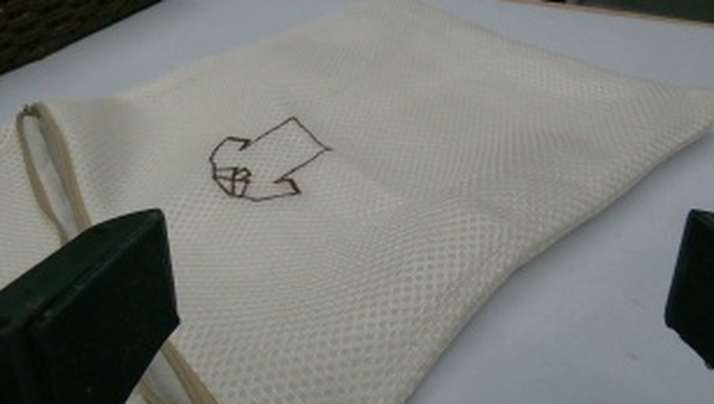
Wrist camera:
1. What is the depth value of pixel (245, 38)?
The photo places pixel (245, 38) at a depth of 41.9 centimetres.
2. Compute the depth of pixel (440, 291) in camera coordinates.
From where the picture was taken, pixel (440, 291) is about 19.9 centimetres away.
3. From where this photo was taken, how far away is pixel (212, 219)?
Pixel (212, 219) has a depth from the camera of 23.7 centimetres.
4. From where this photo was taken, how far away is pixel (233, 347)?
The range from the camera to pixel (233, 347) is 18.2 centimetres.
